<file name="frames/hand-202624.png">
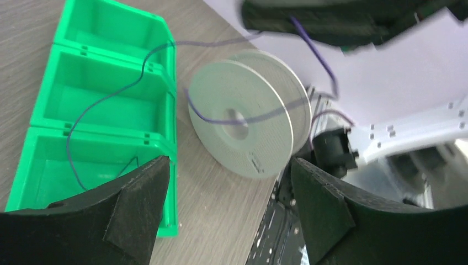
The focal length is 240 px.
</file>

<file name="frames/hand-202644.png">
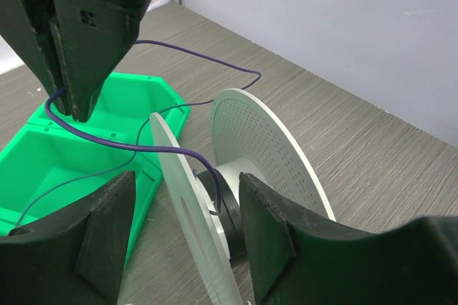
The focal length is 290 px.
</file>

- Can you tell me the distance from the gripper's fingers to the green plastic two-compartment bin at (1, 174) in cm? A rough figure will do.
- 29 centimeters
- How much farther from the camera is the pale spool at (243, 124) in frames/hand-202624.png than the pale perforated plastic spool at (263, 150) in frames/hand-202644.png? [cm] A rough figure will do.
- 16 centimeters
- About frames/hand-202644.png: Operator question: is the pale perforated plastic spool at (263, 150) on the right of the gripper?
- Yes
